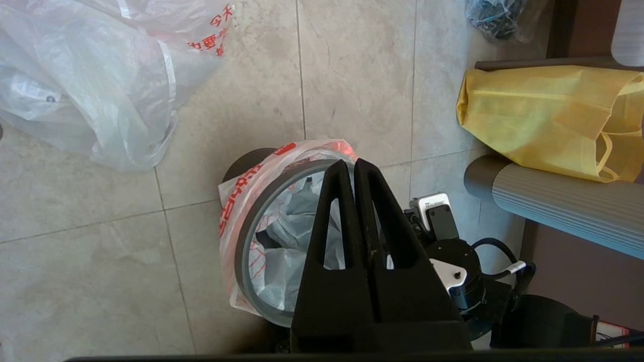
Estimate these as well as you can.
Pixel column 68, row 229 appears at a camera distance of 57.3 centimetres.
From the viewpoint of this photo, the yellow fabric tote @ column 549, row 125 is 71.8 centimetres away.
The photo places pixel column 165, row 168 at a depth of 61.6 centimetres.
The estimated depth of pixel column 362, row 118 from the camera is 77.0 centimetres.
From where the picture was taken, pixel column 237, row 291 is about 42.9 centimetres away.
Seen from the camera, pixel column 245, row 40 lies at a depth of 62.4 centimetres.
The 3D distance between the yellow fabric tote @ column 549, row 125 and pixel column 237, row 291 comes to 73.7 centimetres.
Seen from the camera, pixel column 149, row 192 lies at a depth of 61.5 centimetres.
